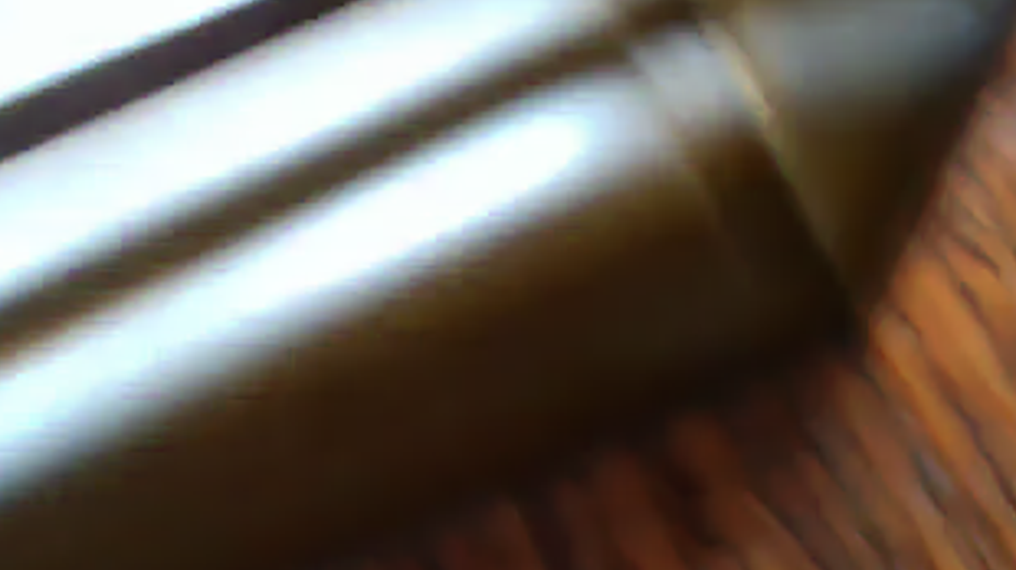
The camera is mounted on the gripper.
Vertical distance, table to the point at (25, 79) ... 248mm
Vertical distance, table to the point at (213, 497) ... 0mm
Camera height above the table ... 407mm
